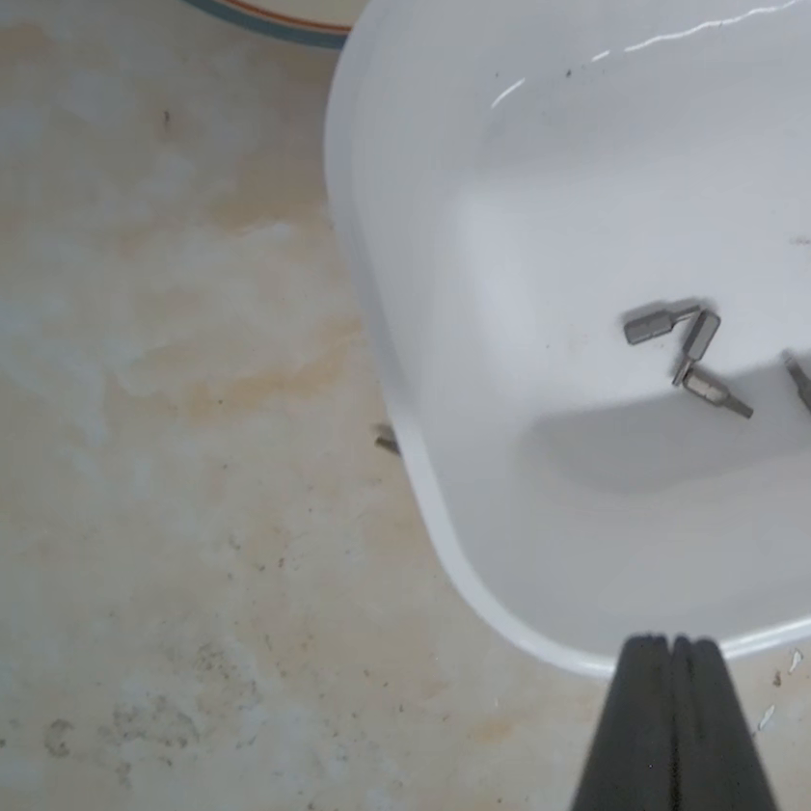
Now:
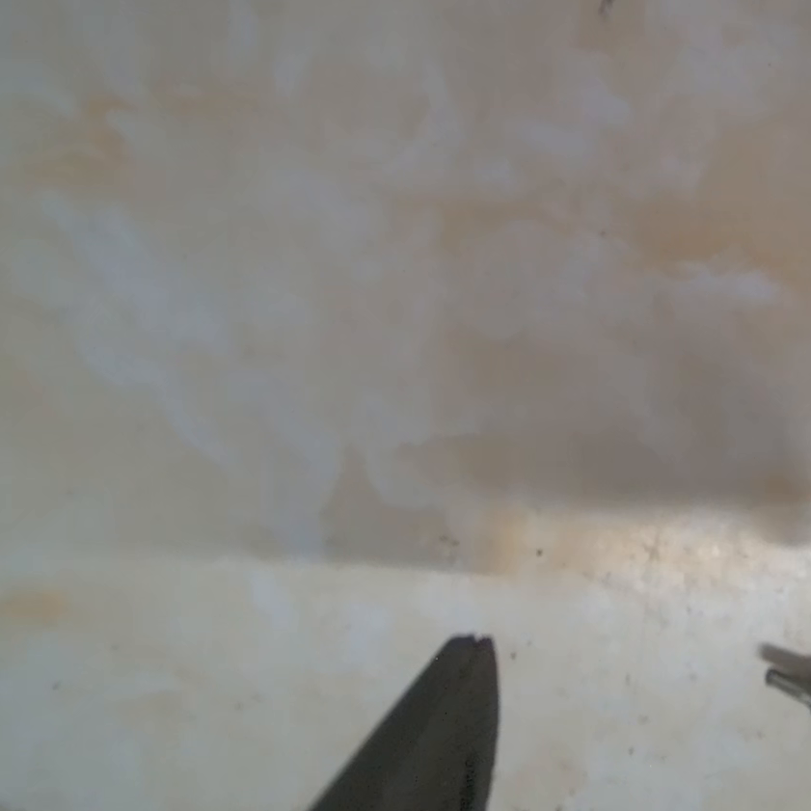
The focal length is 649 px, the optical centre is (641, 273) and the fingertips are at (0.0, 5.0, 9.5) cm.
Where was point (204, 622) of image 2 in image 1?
[55, 490]
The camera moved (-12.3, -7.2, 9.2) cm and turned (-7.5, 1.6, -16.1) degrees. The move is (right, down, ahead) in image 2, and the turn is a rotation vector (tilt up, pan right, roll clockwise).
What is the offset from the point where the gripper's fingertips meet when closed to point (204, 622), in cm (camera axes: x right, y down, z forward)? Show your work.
In image 1: (55, 490)
Lens distortion: small
Without the rotation = (55, 490) rotated by (7.5, -1.6, 16.1) degrees = (6, 232)
Disparity in y = 232 - 622 = -390 px
Pixels from centre = 232 - 273 = -41 px
Depth = (focal length * move down - pixels from centre * move ahead) / disparity = (649 * (-7.2) - (-41) * 9.2) / (-390) = (-4672.8 - (-377.2)) / (-390) = -4295.6 / (-390) = 11.0 cm
Right of the camera ~ -7.4 cm
Down from the camera ~ 5.5 cm
Offset = (right, down, depth) - fingertips = (-7.4, 5.5, 11.0) - (0.0, 5.0, 9.5) = (-7.4, 0.5, 1.5) cm
Between the fingers? no
